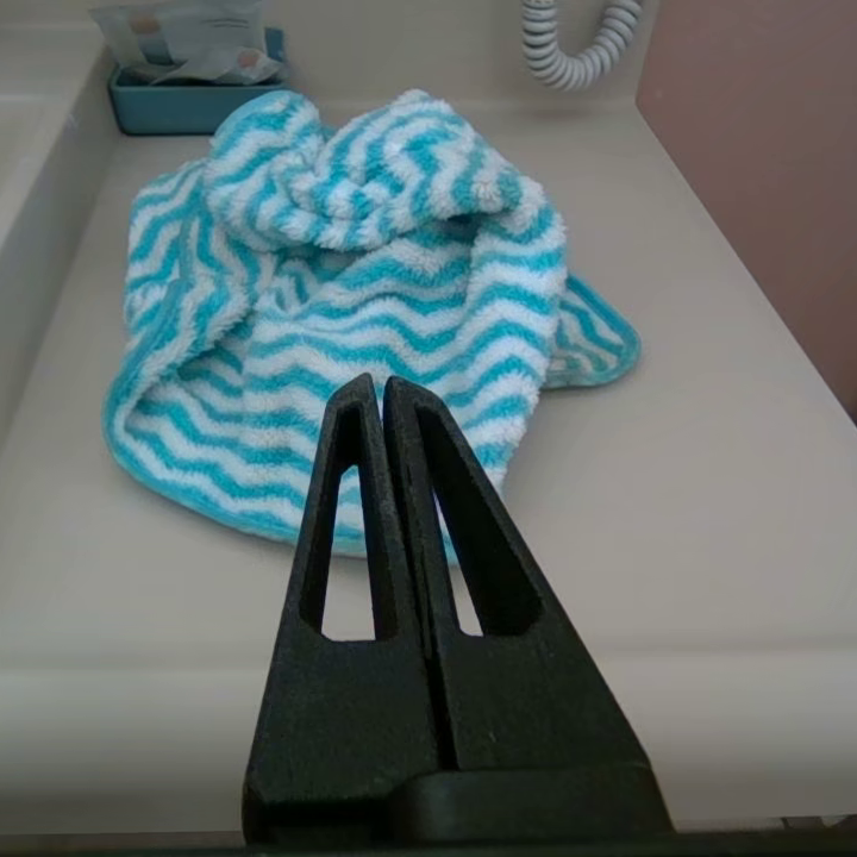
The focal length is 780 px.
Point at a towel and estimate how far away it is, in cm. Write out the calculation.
Position in the image: (346, 251)
Edges: (144, 485), (519, 172)
Apparent size = sqrt((519 - 144)^2 + (485 - 172)^2) = 488 px
True size: about 19.1 cm
Distance = focal length * true size / apparent size = 780 * 19.1 / 488 = 30.5 cm
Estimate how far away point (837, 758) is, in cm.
24.6
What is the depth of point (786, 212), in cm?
57.3
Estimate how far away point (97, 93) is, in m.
0.456
